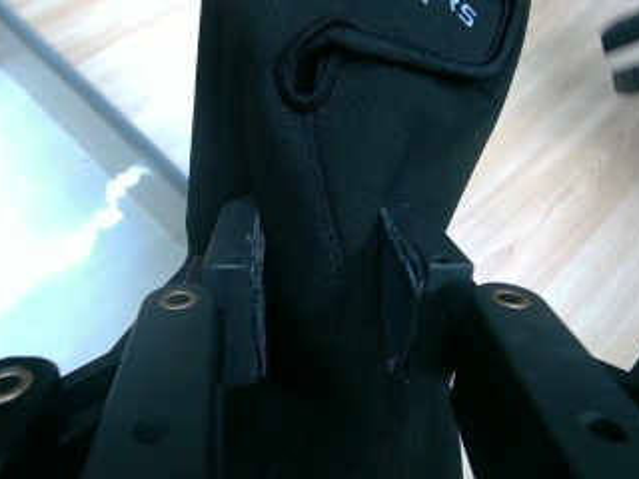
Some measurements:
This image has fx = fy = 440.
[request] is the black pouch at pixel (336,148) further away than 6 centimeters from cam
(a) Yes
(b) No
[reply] (a)
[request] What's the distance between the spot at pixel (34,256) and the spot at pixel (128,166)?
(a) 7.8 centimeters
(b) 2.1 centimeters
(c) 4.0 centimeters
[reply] (a)
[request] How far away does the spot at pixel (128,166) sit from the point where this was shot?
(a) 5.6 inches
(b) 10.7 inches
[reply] (b)
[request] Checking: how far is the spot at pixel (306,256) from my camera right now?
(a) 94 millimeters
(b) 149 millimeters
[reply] (a)
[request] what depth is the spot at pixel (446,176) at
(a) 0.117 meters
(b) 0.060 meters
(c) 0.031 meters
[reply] (a)
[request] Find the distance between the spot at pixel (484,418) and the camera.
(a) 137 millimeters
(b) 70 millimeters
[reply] (b)
